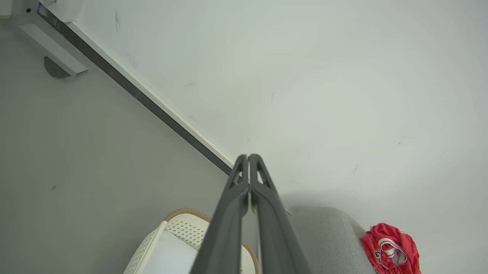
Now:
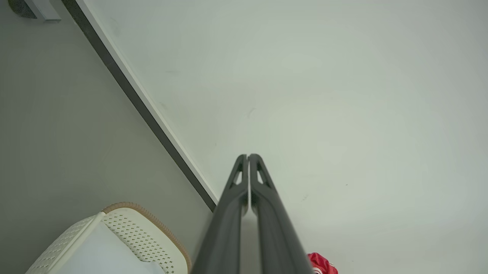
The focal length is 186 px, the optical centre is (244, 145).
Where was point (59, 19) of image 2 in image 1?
[86, 69]
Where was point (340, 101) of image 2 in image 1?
[364, 55]
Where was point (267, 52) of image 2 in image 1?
[271, 33]
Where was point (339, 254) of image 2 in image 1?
[410, 220]
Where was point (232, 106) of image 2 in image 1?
[253, 98]
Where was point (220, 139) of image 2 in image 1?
[251, 132]
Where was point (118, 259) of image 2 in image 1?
[189, 261]
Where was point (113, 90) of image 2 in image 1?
[146, 116]
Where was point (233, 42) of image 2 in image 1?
[236, 34]
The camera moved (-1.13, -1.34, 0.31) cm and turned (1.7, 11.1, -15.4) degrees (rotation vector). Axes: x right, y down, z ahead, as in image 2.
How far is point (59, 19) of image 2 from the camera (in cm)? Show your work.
Same point in image 1: (86, 69)
Lens distortion: too large to triangulate
Depth ≈ 40.4 cm
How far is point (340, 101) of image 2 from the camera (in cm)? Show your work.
Same point in image 1: (364, 55)
Lens distortion: small
With the camera's turn undone = (364, 55) rotated by (-1.7, -11.1, 15.4) degrees = (333, 97)
Disparity in x = 333 − 340 = -7 px, too small to triangulate
Depth ≈ 54.8 cm
